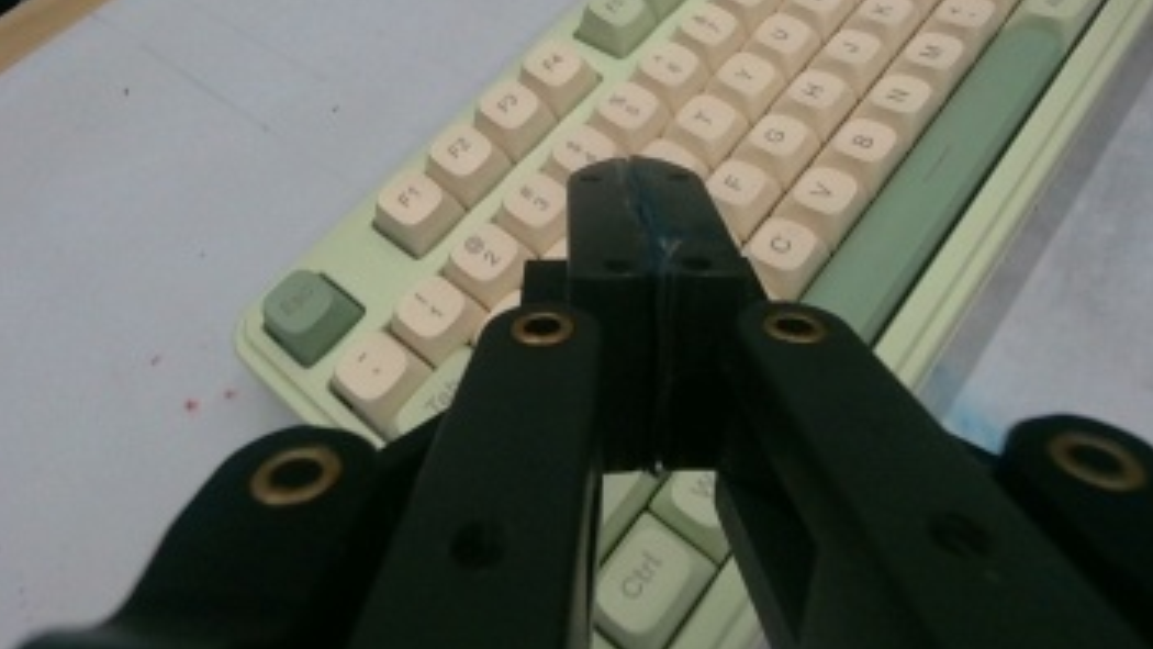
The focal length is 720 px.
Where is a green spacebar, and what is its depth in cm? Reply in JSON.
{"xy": [864, 281], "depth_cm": 16.0}
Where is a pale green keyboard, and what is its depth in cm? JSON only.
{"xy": [854, 44], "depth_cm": 19.7}
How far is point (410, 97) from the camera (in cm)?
26.6
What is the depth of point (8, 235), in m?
0.262
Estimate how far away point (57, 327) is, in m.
0.232
